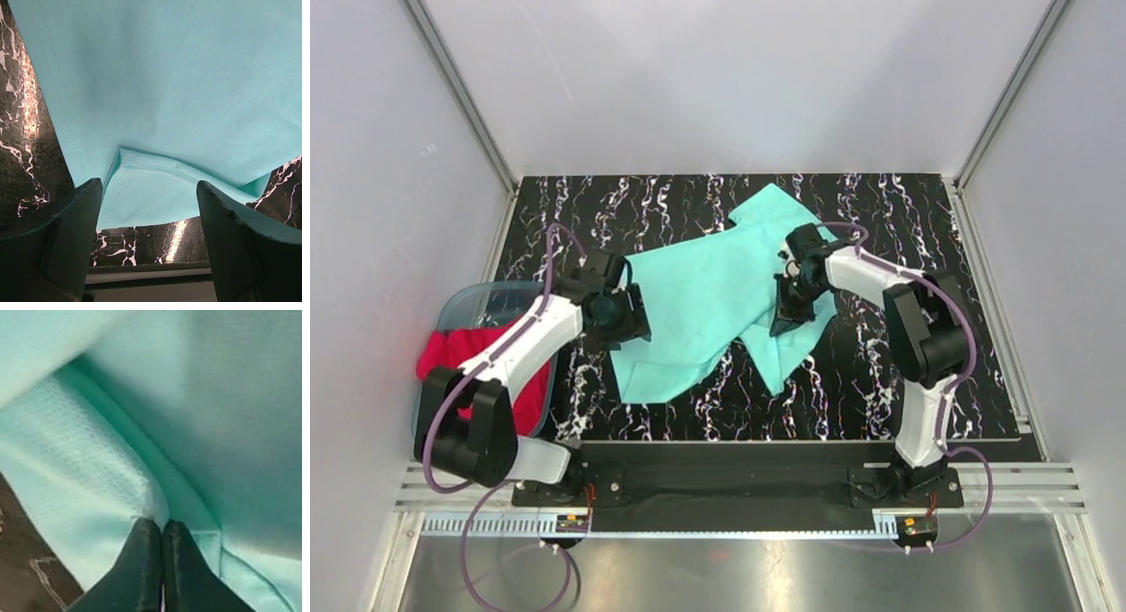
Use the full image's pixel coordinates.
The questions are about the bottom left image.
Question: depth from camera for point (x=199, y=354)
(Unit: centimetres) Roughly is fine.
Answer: About 13 centimetres from the camera.

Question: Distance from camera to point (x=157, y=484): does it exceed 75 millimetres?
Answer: yes

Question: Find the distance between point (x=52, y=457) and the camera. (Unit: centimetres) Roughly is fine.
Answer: Its depth is about 16 centimetres.

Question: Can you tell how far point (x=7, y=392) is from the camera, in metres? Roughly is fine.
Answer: 0.15 metres from the camera.

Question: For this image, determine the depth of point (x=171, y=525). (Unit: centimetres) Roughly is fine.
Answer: About 14 centimetres.

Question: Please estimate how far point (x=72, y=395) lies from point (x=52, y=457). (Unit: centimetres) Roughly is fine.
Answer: Around 2 centimetres, point to point.

